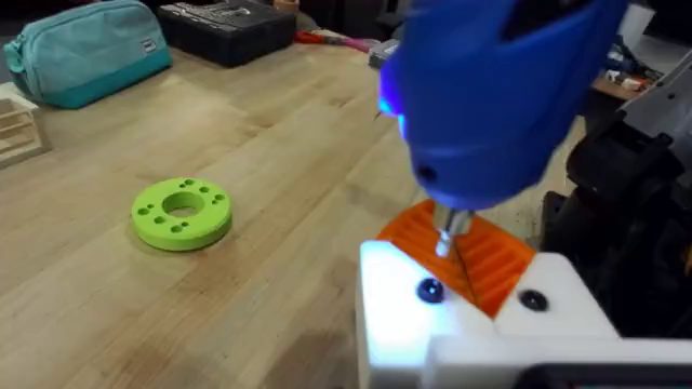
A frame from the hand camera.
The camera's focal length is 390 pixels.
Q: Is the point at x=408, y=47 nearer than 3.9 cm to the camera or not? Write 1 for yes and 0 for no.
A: 0
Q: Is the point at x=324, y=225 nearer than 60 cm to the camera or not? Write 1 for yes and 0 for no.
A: 1
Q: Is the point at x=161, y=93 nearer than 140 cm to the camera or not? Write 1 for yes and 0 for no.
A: 1
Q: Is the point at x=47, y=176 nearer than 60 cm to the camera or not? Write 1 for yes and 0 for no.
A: 1
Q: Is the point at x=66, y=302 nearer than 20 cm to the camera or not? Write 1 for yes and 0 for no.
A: 0
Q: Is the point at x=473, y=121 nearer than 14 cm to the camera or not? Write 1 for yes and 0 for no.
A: 1
